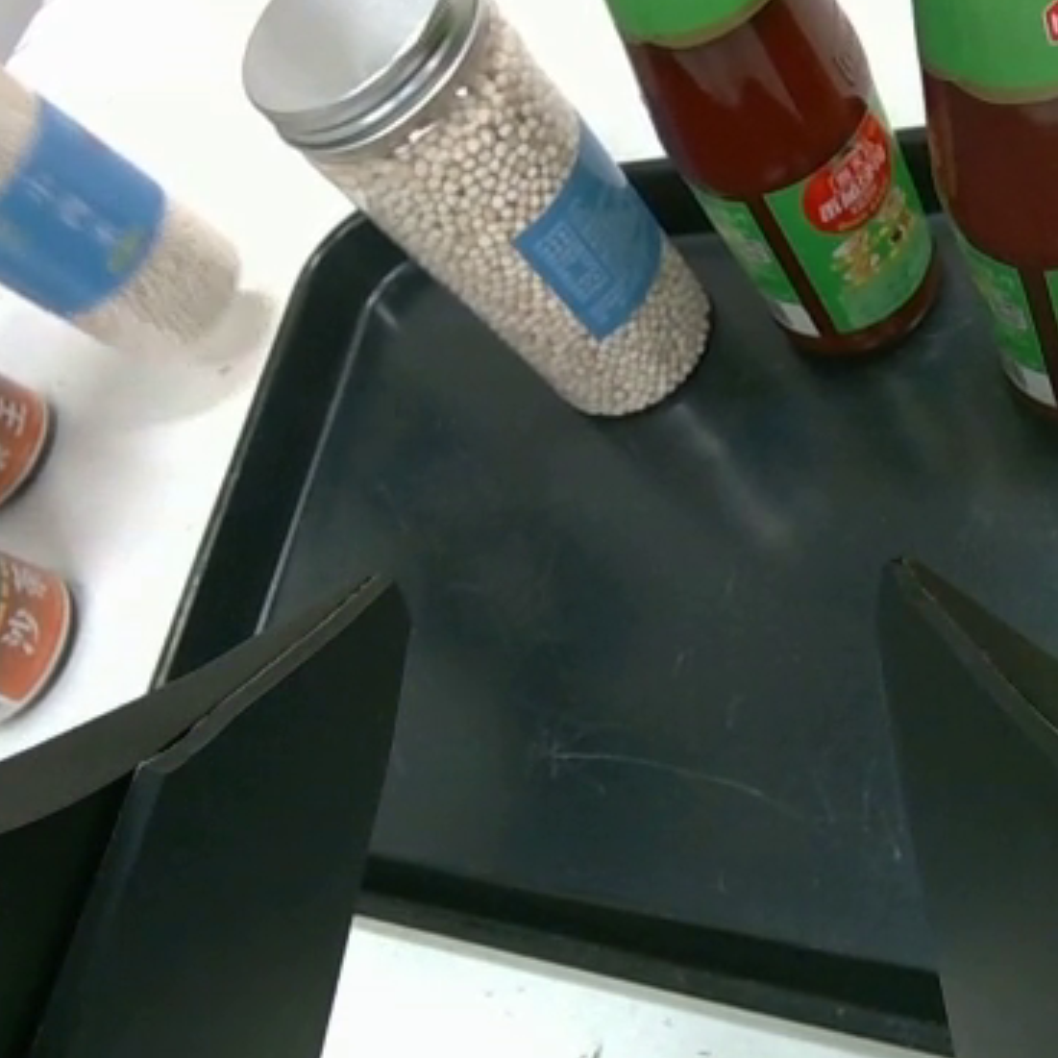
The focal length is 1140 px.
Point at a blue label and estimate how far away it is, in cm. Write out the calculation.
Position in the image: (67, 234)
Edge pixels: (9, 287), (115, 150)
Size in pixels = √((115 - 9)² + (287 - 150)²) = 173 px
Actual size ≈ 6.0 cm
Depth = focal length × actual size / size in pixels = 1140 × 6.0 / 173 = 39.5 cm
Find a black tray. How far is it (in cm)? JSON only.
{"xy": [644, 785], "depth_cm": 30.5}
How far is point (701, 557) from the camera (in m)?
0.328
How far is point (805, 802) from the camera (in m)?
0.285
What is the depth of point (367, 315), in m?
0.432
